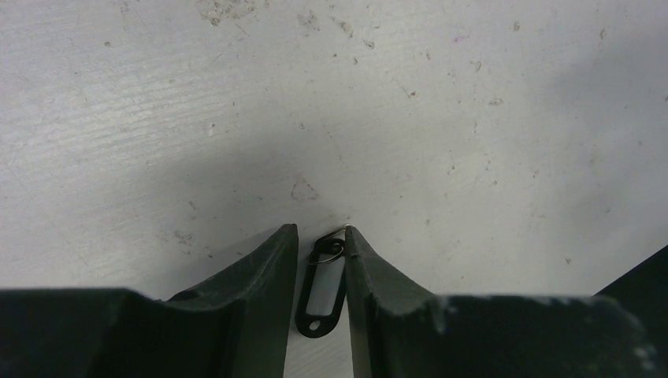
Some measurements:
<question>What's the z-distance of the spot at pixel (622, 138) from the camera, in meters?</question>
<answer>Roughly 0.239 m</answer>
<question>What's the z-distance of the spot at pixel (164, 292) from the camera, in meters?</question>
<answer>Roughly 0.134 m</answer>
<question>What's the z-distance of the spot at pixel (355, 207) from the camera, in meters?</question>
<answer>Roughly 0.163 m</answer>
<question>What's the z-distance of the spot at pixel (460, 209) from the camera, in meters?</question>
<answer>Roughly 0.188 m</answer>
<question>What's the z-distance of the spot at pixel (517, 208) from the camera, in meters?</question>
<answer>Roughly 0.205 m</answer>
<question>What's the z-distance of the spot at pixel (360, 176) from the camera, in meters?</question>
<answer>Roughly 0.162 m</answer>
